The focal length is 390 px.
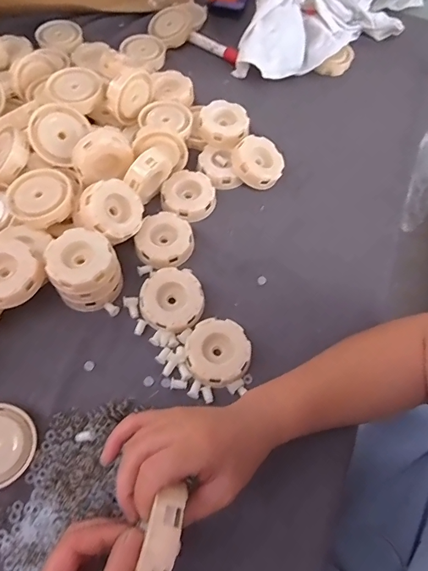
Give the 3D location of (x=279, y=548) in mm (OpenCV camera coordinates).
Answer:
(58, 233, 345)

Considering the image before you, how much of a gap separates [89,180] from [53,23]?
33.8 centimetres

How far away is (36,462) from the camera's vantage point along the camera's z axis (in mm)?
346

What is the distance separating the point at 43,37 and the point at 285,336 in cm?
57.3

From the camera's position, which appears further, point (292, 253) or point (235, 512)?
point (292, 253)

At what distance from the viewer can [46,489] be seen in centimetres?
32.9

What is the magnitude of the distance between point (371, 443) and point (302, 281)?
219mm

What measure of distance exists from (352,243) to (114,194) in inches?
11.41

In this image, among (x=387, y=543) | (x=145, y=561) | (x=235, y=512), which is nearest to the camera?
(x=145, y=561)

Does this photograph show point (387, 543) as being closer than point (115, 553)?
No

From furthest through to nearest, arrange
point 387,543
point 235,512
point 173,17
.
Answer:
point 173,17 > point 387,543 > point 235,512

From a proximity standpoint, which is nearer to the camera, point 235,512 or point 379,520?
point 235,512

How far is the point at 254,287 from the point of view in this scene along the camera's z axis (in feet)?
1.442

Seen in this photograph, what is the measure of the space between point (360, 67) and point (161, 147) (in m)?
0.376

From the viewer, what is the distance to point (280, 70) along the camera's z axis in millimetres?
583

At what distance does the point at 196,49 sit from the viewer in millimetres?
618

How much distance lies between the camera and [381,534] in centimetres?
43.1

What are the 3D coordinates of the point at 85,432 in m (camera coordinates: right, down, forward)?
(-0.117, 0.134, 0.355)

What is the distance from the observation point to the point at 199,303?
15.97 inches

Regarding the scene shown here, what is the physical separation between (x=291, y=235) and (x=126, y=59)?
1.101ft

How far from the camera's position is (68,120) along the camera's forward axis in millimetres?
442

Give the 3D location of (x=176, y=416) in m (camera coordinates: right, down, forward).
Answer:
(-0.027, 0.094, 0.281)

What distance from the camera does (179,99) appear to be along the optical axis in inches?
20.33
